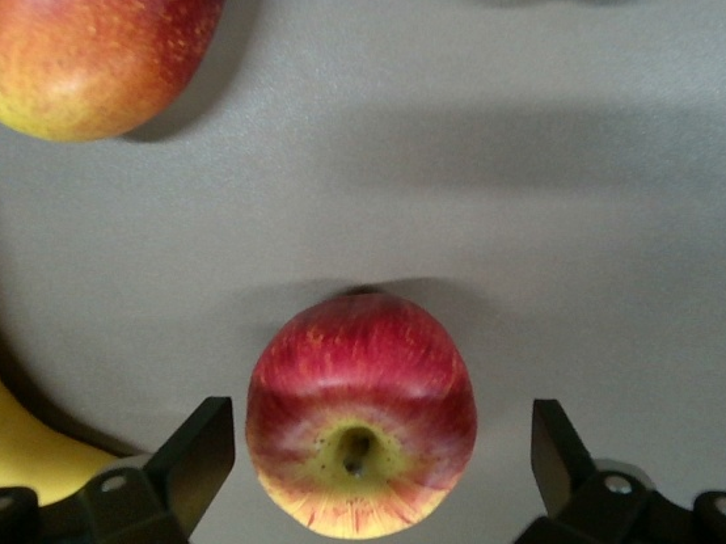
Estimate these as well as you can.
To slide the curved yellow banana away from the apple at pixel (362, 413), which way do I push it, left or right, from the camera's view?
left
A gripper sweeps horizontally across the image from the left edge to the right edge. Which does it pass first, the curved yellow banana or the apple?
the curved yellow banana
